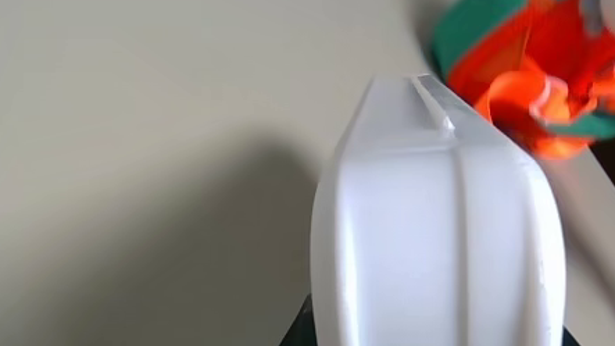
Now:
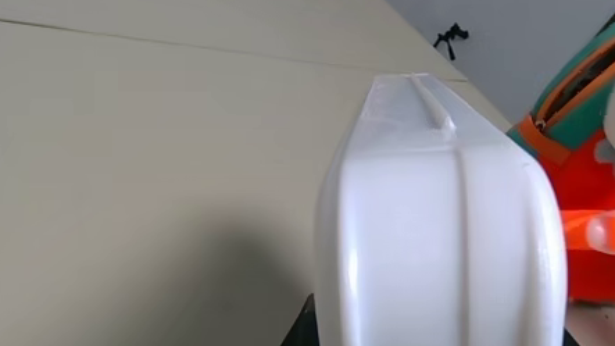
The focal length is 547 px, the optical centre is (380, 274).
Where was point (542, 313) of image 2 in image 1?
on the gripper
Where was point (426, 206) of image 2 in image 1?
moved
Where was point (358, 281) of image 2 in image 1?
moved
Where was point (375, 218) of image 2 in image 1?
moved
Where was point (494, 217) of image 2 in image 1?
moved
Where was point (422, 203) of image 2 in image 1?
moved
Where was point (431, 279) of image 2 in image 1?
moved
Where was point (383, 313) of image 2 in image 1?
moved
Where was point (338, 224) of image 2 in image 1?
moved
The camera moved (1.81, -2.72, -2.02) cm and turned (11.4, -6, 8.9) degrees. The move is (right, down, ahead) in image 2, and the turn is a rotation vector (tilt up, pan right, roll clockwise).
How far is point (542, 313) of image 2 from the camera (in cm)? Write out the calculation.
Match in image 1: it moves with the camera, so can't triangulate
Depth by eye ≈ 6.6 cm
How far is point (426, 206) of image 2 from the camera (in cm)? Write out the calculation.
Match in image 1: it moved, so can't triangulate
Depth by eye ≈ 6.5 cm
